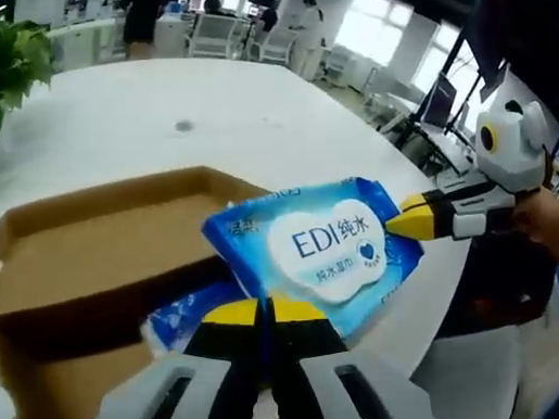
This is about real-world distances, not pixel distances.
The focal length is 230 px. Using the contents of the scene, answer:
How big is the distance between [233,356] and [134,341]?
186 mm

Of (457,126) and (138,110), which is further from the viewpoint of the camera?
(457,126)

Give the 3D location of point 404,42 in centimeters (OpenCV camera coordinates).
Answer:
(261.8, -329.4, 321.3)

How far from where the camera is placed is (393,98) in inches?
76.51

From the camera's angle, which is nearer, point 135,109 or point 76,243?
point 76,243

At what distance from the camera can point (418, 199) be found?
19.4 cm

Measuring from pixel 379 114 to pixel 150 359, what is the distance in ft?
8.89

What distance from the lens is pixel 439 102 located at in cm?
70.5

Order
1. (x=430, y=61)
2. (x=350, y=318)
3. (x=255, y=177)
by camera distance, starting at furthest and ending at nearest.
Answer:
(x=430, y=61) → (x=255, y=177) → (x=350, y=318)

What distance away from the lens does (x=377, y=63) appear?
3730 millimetres

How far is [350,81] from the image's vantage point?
419.8 cm

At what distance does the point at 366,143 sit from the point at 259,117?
0.34m

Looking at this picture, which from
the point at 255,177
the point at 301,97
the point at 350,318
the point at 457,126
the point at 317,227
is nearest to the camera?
the point at 350,318

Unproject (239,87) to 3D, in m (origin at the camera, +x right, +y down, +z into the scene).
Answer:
(-0.125, -0.390, 0.653)

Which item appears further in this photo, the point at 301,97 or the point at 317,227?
the point at 301,97

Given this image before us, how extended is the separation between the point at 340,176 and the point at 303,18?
10.838 ft

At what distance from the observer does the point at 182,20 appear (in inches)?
72.82

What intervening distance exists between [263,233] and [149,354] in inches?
6.91

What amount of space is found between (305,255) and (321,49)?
4184 millimetres

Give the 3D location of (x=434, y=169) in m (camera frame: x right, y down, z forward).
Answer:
(1.564, -0.367, 1.894)

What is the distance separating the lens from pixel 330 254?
153 mm

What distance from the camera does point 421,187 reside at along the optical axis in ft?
2.00

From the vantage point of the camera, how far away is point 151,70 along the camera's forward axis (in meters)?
0.59
